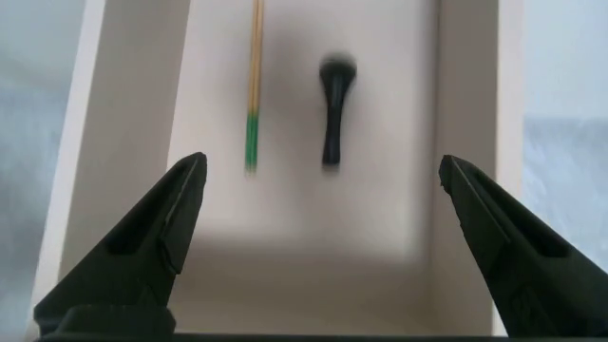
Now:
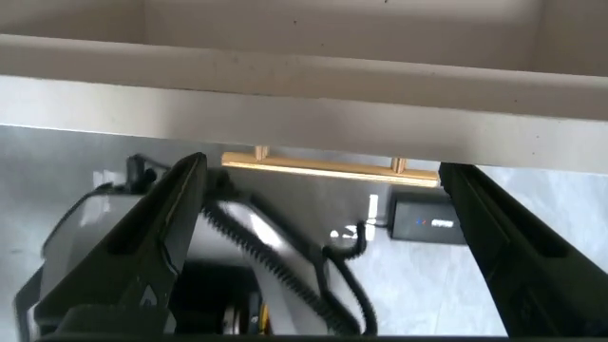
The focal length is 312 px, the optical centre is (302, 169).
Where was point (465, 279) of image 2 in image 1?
out of view
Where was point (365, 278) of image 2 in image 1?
out of view
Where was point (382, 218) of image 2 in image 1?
out of view
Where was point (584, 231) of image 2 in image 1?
out of view
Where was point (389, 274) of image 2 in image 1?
out of view
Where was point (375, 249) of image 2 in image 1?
out of view
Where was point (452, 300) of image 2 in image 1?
out of view
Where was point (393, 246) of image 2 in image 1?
out of view
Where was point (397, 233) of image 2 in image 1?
out of view
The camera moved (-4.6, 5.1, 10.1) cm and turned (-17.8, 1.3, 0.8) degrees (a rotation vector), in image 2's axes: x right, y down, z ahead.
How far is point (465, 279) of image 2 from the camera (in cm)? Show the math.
Same point in image 1: out of view, so can't triangulate
Depth ≈ 74.6 cm
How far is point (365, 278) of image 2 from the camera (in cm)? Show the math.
Same point in image 1: out of view, so can't triangulate
Depth ≈ 76.0 cm
